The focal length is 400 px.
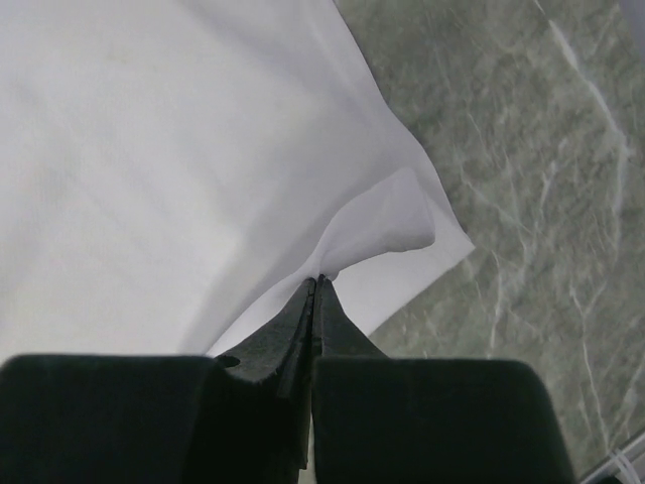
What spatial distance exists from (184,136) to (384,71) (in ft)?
0.352

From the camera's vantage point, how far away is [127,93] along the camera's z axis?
18.5 centimetres

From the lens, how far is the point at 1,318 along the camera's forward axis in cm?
20.0

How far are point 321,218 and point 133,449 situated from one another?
19.2 cm

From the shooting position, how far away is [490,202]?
23.8 cm

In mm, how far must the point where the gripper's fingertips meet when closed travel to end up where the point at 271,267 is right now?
77

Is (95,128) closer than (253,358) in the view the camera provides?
No

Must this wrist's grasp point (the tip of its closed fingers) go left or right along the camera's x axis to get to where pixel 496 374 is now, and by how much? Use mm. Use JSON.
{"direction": "right", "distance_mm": 19}

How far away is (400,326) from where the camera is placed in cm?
24.7

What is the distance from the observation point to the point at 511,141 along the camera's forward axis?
0.230 m

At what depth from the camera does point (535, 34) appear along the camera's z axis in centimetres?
21.7

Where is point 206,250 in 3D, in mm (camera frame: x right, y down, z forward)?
(-67, 6, 211)

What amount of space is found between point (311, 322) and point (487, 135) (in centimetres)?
17.6

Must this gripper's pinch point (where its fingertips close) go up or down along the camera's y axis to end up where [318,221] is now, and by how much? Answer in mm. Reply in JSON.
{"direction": "up", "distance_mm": 29}

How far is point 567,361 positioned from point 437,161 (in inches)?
7.13

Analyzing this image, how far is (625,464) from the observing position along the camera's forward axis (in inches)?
12.68

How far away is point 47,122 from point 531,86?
9.92 inches

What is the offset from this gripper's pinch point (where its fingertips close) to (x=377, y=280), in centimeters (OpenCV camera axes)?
(3.3, 0.6, 8.5)

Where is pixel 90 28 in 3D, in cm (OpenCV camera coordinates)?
(-10.8, -9.5, 17.6)

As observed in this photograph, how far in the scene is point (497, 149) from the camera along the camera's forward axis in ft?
0.753

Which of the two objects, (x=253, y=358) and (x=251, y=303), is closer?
(x=253, y=358)

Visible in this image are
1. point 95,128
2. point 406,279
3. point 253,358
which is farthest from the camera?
point 406,279

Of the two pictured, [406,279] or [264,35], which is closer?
[264,35]

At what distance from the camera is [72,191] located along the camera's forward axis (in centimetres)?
19.1

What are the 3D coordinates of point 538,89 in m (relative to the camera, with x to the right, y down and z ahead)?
(0.119, -0.087, 0.225)

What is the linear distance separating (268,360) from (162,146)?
155 millimetres

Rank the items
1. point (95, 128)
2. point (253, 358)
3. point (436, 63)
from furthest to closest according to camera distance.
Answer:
point (436, 63), point (95, 128), point (253, 358)
